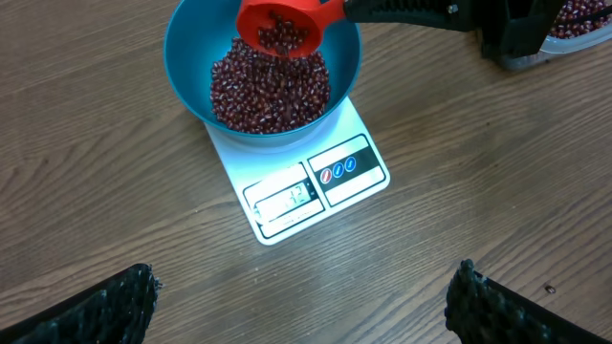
The distance separating the beans at (268, 91) from the fingertips is 0.238m.
The off-center distance of the scale at (316, 182) from the gripper centerline is 0.009m right.
From the lens, the scale at (316, 182) is about 0.320m away.
